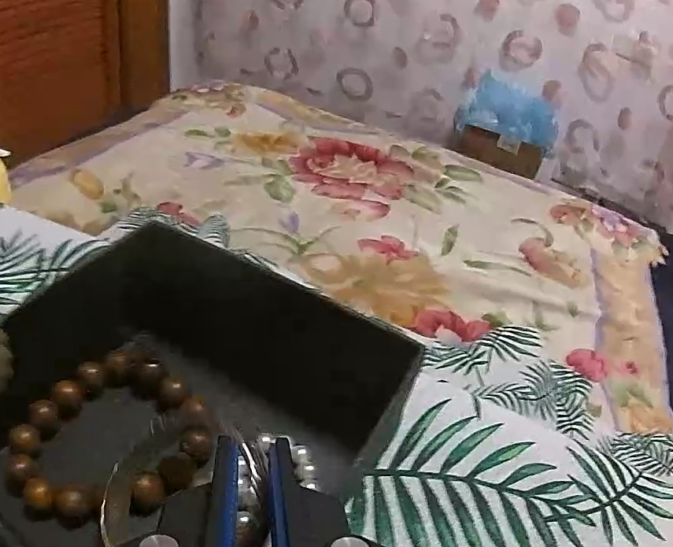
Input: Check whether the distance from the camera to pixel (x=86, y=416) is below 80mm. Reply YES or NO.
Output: NO
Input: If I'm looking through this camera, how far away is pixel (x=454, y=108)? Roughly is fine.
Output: 1832mm
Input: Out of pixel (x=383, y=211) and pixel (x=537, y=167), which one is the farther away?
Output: pixel (x=537, y=167)
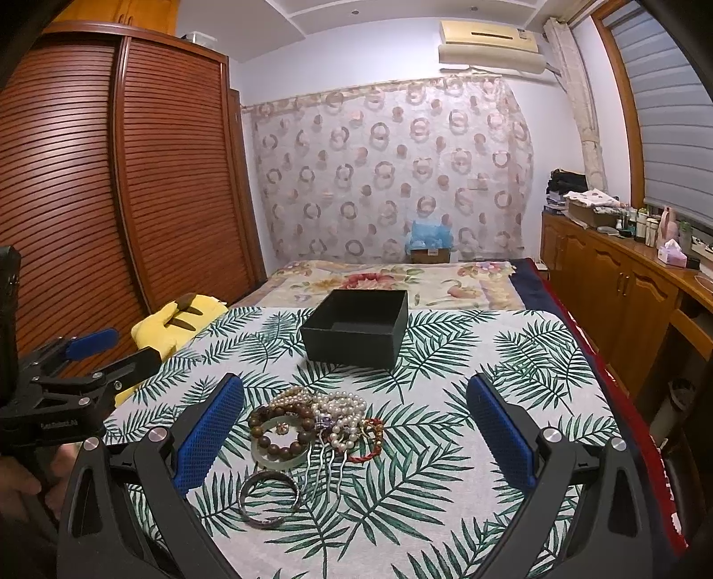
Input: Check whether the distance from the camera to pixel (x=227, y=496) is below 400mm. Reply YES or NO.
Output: YES
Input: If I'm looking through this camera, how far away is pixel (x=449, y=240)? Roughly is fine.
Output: 2000mm
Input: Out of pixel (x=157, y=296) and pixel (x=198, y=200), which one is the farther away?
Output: pixel (x=198, y=200)
